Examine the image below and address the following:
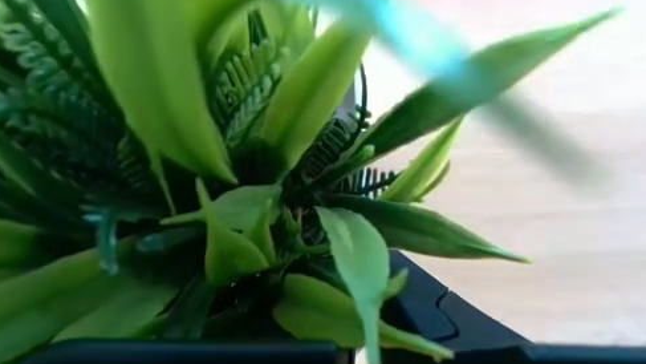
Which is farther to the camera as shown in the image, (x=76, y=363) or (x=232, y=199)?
(x=232, y=199)

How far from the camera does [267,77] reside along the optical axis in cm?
8.5

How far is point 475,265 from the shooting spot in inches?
6.52

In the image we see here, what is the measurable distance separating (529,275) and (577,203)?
0.03m

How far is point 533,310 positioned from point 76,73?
0.538 ft

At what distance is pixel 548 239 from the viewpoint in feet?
0.54

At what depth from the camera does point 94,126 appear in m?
0.08

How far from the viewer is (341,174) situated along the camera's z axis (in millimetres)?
91

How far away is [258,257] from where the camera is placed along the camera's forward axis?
0.253ft

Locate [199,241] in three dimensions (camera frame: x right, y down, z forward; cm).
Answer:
(-2.3, 1.1, 8.1)

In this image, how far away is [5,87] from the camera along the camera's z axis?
0.07 m

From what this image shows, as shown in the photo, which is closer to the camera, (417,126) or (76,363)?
(76,363)

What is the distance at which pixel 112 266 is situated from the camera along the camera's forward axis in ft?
0.23

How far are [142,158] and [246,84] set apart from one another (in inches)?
0.96

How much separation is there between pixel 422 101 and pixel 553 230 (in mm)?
107

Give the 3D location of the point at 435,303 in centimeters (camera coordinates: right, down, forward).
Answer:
(1.8, 2.0, 7.0)

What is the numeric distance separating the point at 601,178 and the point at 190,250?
6.10 inches

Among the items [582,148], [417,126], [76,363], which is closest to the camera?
[76,363]

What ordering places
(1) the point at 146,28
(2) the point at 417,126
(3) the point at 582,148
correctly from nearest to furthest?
(1) the point at 146,28, (2) the point at 417,126, (3) the point at 582,148

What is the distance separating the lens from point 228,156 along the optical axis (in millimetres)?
85

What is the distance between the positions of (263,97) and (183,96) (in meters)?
0.02

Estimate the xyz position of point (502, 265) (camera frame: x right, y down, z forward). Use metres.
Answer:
(0.068, 0.032, 0.165)

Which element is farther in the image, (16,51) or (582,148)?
(582,148)
